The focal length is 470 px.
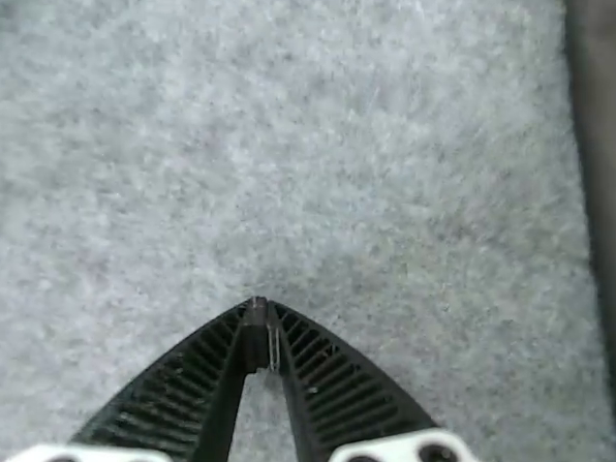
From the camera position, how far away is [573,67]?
0.421ft

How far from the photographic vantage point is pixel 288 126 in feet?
0.41

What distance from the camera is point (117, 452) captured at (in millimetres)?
73

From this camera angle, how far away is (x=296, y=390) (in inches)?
3.60

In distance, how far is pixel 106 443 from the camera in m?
0.08

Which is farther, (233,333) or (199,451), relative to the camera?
(233,333)

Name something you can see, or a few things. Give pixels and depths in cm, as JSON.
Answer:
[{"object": "olive-grey shirt", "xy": [608, 144], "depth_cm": 12.8}]

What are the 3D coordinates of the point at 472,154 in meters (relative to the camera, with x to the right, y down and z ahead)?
(0.044, -0.020, 0.127)

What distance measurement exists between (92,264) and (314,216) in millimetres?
60

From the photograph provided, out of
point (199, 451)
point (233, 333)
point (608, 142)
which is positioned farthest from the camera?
point (608, 142)

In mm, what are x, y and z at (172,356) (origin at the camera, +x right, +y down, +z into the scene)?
(-29, 26, 98)

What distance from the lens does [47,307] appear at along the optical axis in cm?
12.1

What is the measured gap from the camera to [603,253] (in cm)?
12.9

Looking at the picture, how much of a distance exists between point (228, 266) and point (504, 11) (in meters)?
0.10

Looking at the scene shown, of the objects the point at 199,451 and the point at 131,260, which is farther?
the point at 131,260

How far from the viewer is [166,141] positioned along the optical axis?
4.84 inches

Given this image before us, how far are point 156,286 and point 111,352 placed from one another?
0.069 feet
